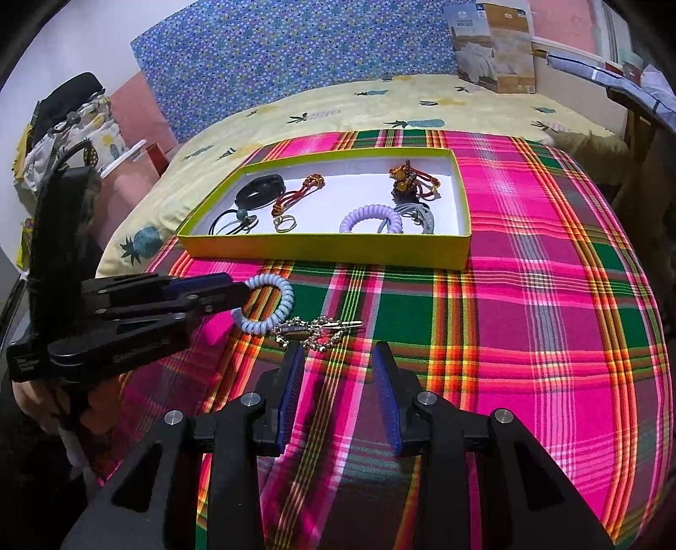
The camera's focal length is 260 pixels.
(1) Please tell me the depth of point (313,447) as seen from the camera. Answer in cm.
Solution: 12.5 cm
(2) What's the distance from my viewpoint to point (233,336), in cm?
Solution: 18.6 cm
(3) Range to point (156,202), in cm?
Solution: 61.5 cm
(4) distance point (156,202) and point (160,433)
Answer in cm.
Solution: 79.5 cm
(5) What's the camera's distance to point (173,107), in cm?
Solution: 101.3 cm
